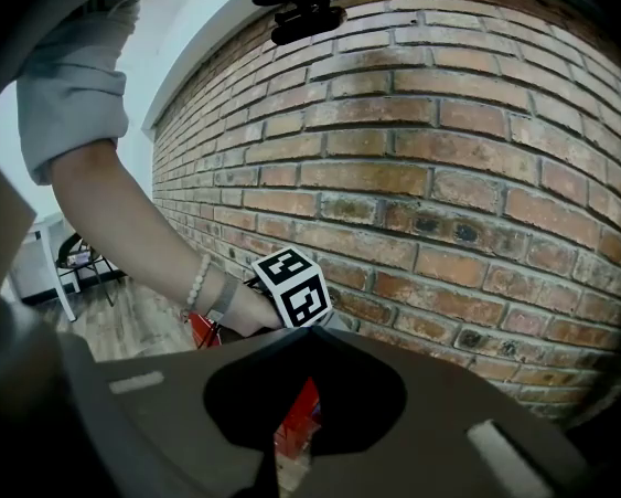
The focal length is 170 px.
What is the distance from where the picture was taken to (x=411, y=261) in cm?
24.5

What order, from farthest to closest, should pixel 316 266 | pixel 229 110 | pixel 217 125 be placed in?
pixel 217 125
pixel 229 110
pixel 316 266

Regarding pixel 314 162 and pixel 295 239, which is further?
pixel 295 239

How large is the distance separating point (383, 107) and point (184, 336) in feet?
4.33

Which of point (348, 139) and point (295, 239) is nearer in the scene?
point (348, 139)

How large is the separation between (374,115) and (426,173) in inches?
5.14

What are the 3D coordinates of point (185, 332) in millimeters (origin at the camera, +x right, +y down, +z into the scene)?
(-779, 523, 834)

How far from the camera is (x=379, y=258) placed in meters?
0.27

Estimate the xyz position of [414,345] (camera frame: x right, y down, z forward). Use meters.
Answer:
(0.199, 0.185, 0.263)

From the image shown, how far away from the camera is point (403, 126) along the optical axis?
20.6cm

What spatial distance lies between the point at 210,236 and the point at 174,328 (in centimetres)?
78.0

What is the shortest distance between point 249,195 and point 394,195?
348 mm

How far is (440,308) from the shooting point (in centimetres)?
22.9

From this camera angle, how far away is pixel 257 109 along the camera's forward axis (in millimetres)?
350

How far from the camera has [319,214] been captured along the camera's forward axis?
32.1 cm

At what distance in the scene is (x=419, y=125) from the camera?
0.632 ft

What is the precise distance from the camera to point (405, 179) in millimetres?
226

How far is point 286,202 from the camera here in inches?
14.07

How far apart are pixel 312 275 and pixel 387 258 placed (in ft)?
0.50

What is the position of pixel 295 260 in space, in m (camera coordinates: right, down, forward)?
(-0.019, 0.014, 0.205)

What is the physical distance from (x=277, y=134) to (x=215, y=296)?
35.9cm

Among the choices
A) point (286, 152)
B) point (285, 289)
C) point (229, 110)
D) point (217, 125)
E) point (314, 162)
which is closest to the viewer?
point (285, 289)

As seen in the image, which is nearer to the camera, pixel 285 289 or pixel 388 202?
pixel 285 289
